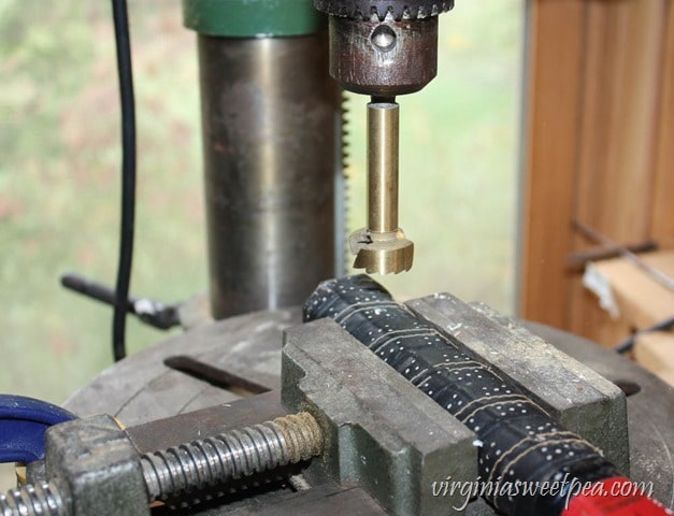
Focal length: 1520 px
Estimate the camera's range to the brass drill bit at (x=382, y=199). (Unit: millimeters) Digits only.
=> 546
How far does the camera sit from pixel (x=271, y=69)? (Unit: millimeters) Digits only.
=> 709
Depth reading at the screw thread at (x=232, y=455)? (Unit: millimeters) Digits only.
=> 523
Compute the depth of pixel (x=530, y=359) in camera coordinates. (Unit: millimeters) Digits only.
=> 560
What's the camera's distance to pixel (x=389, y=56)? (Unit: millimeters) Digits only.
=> 522
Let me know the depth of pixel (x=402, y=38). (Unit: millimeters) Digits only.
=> 520
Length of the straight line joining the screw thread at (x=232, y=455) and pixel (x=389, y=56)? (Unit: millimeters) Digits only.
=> 148
